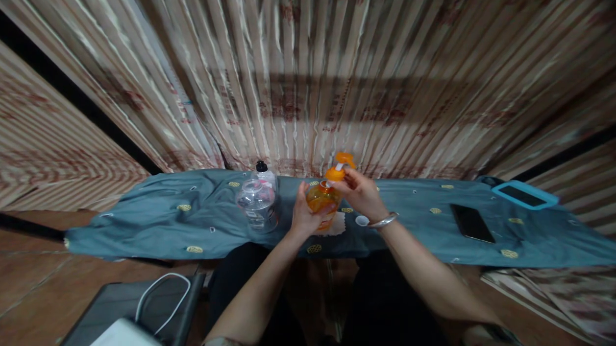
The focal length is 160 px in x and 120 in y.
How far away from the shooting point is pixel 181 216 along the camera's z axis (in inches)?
17.69

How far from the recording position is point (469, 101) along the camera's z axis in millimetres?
873

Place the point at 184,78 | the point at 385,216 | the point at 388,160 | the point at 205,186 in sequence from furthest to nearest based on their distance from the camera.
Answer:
the point at 388,160, the point at 184,78, the point at 205,186, the point at 385,216

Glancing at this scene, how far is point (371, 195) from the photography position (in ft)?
0.859

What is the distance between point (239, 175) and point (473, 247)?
0.828 metres

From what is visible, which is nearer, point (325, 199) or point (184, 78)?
point (325, 199)

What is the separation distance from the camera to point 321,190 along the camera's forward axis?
1.119 feet

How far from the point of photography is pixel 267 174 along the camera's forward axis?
0.475 meters

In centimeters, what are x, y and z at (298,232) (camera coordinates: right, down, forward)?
(-1.9, 15.1, 29.5)

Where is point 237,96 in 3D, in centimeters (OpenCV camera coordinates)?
(-35.7, -51.7, 80.1)

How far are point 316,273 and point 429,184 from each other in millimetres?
734

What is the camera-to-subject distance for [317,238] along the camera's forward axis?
0.439 meters

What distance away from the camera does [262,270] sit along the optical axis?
0.256 metres

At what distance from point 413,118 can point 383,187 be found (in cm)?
60.9

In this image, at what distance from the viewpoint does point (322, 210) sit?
32.9cm

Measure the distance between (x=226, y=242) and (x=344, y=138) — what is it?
3.163 feet

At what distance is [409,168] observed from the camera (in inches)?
45.67

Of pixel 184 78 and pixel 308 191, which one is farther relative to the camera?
pixel 184 78

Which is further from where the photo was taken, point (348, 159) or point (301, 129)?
point (301, 129)

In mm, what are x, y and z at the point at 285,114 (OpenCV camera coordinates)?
(-125, -437, 891)

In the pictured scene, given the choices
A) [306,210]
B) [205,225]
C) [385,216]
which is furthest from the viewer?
[205,225]

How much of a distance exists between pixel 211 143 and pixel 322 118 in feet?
2.435

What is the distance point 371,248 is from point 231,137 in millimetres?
1054
